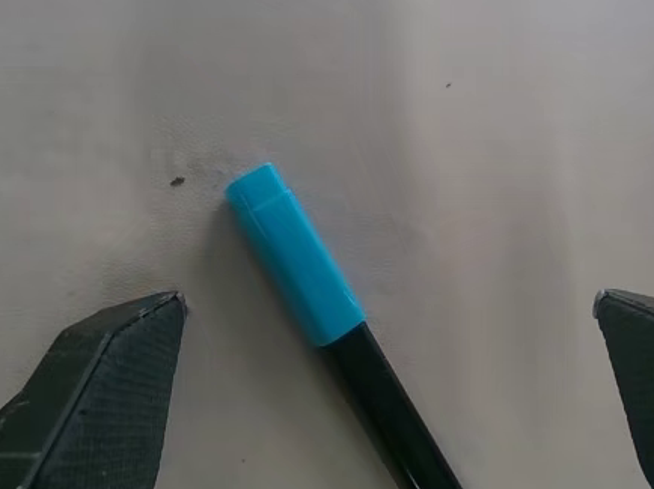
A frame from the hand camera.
1. camera to the point at <38, 279> distance pls
Round it.
It's roughly 4 in from the lens.
2. Judging from the image, how far is the point at <324, 271> from the point at <38, 279>? Round it.
I'd say 2 in.
3. camera to the blue pen at <359, 360> distance pls
Round it.
Approximately 4 in.
4. Measure the straight-line distance from the blue pen at <359, 360> to the point at <645, 366>. Round it.
Just about 2 in.
5. Which has the lower depth value, the point at <416, 209> or the point at <645, 366>?
It looks like the point at <645, 366> is nearer.
6. What depth does the camera see the point at <324, 271> at? Round it.
The camera is 4 in from the point at <324, 271>.
